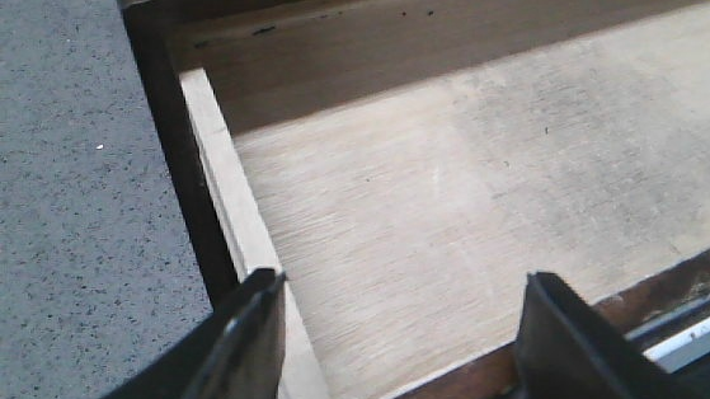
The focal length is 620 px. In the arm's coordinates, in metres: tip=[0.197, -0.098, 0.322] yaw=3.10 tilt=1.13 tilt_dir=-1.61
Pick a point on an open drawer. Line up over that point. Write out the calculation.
Open drawer: at (508, 187)
Going straight down, the gripper lands at: (400, 377)
Error right in the image ≈ 0.046 m
Error up in the image ≈ 0.112 m
Image right, in the arm's axes = (cos(yaw), sin(yaw)) = (cos(3.10), sin(3.10)) = (-0.999, 0.042)
Image up, in the arm's axes = (-sin(yaw), cos(yaw)) = (-0.042, -0.999)
Move = error right * image right + error up * image up = 0.046 * (-0.999, 0.042) + 0.112 * (-0.042, -0.999) = (-0.051, -0.110) m
Goal = tip + move = (0.197, -0.098) + (-0.051, -0.110) = (0.146, -0.208) m
Length of the move = sqrt((-0.051)^2 + (-0.110)^2) = 0.121 m
Lined up before the move (within 0.02 m)? 0.121 >= 0.02, so no
